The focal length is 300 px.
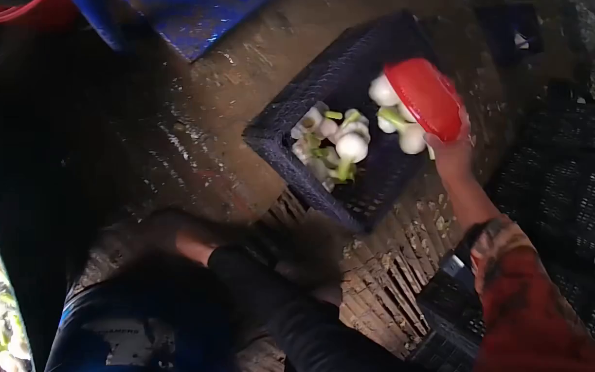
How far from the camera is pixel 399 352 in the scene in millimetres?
1228

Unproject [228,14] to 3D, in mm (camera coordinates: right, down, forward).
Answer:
(-140, -348, 524)

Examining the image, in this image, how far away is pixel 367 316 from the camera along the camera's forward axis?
1035mm

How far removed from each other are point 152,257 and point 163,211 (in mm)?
112

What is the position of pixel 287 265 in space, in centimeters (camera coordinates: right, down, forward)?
(-3.0, 22.6, 83.5)

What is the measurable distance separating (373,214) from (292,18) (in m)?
0.531

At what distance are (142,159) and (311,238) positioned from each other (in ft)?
1.611

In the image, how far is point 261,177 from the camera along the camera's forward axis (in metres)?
0.738

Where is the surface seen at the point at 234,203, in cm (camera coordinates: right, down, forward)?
(-15.5, 4.3, 72.8)

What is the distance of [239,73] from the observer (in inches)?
26.10

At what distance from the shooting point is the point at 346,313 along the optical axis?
983mm

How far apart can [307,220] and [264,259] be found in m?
0.157

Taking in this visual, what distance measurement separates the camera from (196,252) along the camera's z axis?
0.621 meters

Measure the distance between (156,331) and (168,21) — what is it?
0.607m

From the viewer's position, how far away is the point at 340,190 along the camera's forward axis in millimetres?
753

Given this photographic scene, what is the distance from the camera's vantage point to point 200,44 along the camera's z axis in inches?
20.59

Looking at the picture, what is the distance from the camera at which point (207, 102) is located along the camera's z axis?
25.42 inches

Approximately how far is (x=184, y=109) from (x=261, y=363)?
0.825 metres
